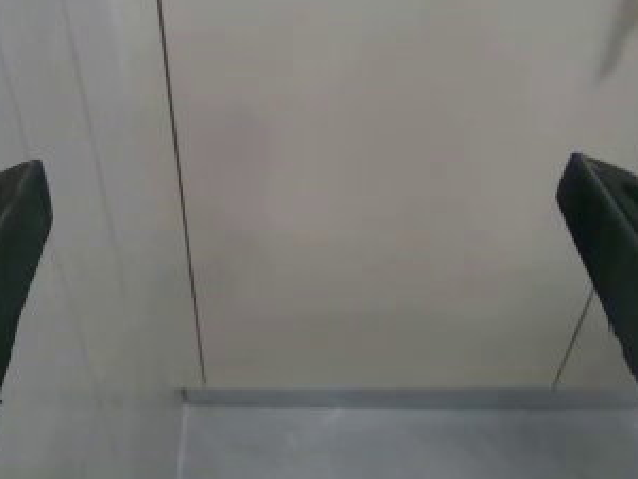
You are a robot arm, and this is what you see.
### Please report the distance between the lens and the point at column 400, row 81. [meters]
Somewhere near 0.507m.

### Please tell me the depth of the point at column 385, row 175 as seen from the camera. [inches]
It's 22.3in away.

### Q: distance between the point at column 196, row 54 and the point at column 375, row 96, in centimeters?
Straight line: 13.5cm.

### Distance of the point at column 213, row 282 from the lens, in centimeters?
Maybe 64.0cm.

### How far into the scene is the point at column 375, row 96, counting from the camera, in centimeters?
The camera is 51.4cm from the point at column 375, row 96.

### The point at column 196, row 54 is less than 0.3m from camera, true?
No

